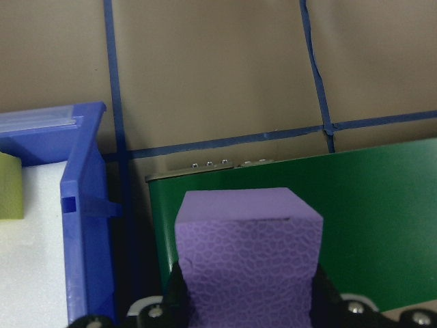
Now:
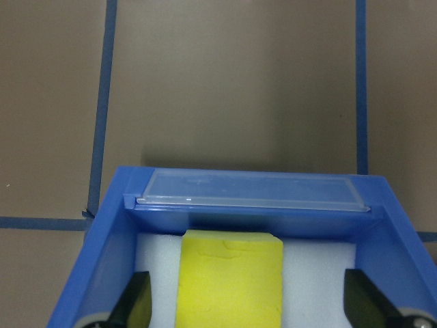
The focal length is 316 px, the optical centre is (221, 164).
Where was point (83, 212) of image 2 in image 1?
out of view
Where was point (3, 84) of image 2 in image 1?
out of view
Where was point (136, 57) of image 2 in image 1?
out of view
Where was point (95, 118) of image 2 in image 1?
out of view
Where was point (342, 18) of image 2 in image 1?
out of view
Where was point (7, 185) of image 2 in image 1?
out of view
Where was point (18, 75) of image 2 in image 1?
out of view
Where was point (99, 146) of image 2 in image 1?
out of view
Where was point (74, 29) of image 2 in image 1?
out of view
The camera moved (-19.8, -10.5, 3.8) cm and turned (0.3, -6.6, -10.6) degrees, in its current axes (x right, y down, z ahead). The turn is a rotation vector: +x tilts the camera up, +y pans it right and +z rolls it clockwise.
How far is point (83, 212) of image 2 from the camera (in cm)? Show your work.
Match in image 1: out of view, so can't triangulate
Depth ≈ 28.8 cm
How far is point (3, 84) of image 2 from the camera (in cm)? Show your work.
Match in image 1: out of view, so can't triangulate
Depth ≈ 30.5 cm
